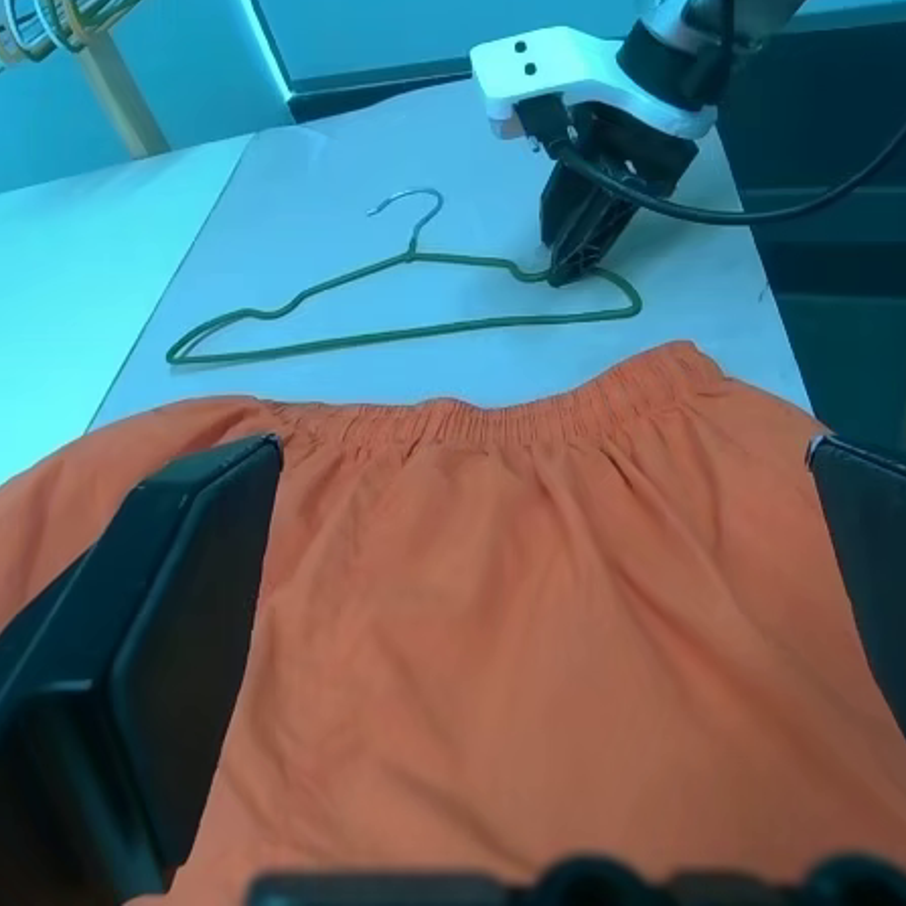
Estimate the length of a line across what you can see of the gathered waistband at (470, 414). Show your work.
Actual size ≈ 18.2 cm
Opposite edges: (312, 438), (723, 376)
Size in pixels = √((723 − 312)² + (438 − 376)²) = 416 px
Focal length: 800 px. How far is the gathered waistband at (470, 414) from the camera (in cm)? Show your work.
Distance = focal length × actual size / size in pixels = 800 × 18.2 / 416 = 35.0 cm
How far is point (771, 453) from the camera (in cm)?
28.9
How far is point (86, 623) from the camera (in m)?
0.065
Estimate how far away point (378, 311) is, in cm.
46.7
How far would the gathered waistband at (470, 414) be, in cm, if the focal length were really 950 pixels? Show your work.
Distance = focal length × actual size / size in pixels = 950 × 18.2 / 416 = 41.6 cm
